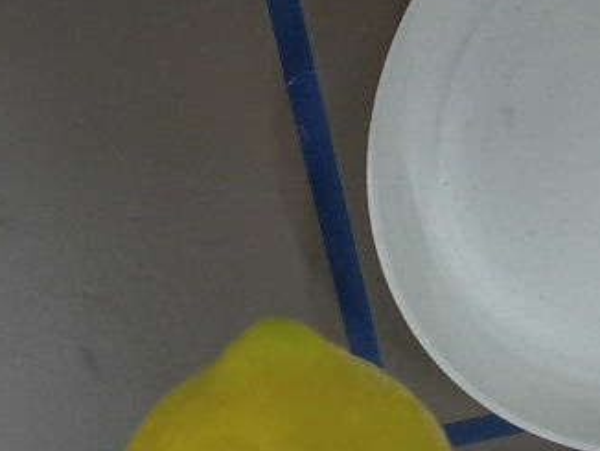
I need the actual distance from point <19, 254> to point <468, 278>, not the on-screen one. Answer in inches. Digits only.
5.8
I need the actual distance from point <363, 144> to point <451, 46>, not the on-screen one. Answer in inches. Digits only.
1.6
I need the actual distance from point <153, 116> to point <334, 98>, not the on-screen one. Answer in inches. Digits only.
2.2
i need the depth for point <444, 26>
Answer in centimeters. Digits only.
25.7
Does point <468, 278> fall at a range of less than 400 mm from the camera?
Yes
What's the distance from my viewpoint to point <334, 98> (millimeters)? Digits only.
273
